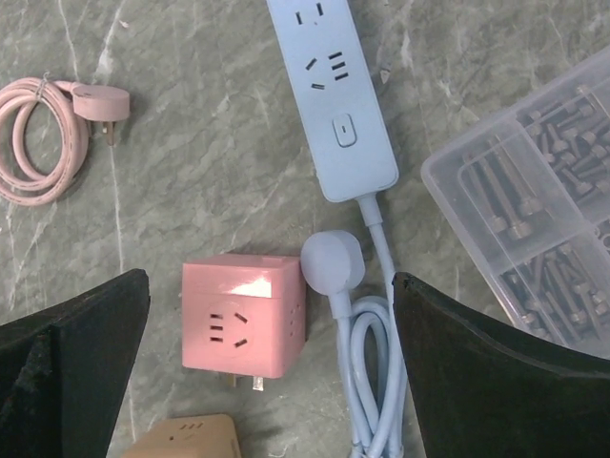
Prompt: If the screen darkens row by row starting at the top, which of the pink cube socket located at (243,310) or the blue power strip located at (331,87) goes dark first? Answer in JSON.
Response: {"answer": "the blue power strip"}

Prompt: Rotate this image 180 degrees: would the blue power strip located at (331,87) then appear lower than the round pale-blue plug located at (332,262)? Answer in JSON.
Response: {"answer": "yes"}

